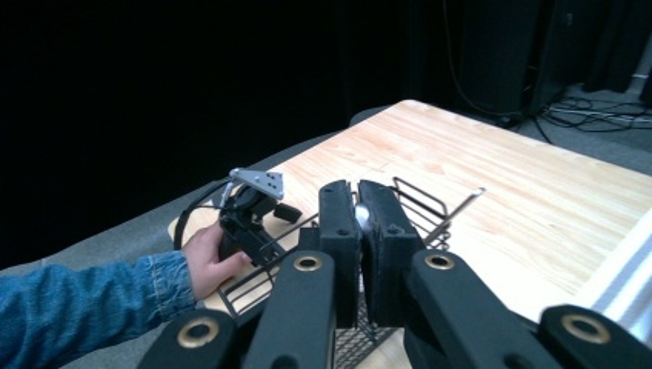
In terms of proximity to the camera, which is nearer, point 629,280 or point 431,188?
point 629,280

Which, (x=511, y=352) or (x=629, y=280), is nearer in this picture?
(x=511, y=352)

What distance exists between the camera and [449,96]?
1735 millimetres

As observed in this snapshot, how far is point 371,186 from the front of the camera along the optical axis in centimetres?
10.4

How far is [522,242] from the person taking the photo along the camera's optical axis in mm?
426

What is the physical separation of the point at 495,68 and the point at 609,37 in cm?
74.3

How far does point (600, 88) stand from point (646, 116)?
31.9cm

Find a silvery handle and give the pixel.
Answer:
(362, 217)

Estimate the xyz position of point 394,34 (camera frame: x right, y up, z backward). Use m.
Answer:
(0.338, 0.733, -1.631)

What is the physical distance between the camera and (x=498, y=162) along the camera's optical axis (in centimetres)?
55.7

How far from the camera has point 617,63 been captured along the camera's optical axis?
5.877ft

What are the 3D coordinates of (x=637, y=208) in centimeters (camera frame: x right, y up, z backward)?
(41.2, -3.2, -43.9)

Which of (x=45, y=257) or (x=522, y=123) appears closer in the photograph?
(x=45, y=257)

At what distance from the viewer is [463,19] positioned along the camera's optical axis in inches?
58.04

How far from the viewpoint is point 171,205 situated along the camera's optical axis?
1.494 metres

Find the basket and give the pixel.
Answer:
(429,209)

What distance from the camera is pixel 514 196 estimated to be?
491 mm

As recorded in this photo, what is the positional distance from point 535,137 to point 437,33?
0.718 meters

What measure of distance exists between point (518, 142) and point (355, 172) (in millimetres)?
296
